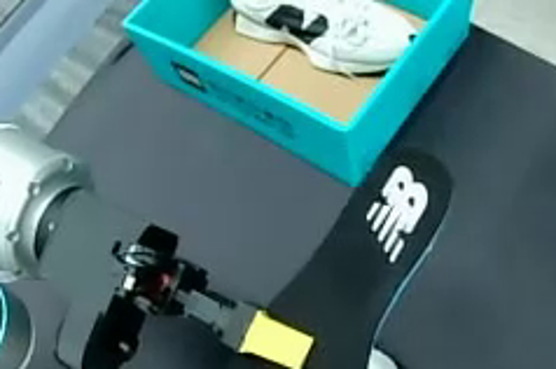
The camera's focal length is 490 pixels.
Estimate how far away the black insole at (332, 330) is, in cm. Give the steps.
True span ≈ 6.6 cm
Opposite edges: (273, 301), (369, 349)
Span in the image = √((369 - 273)² + (349 - 301)²) = 107 px
Distance from the camera = focal length × true span / span in the image = 490 × 6.6 / 107 = 30.2 cm
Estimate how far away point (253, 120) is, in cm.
61.6
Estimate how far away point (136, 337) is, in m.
0.321
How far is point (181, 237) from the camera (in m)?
0.631
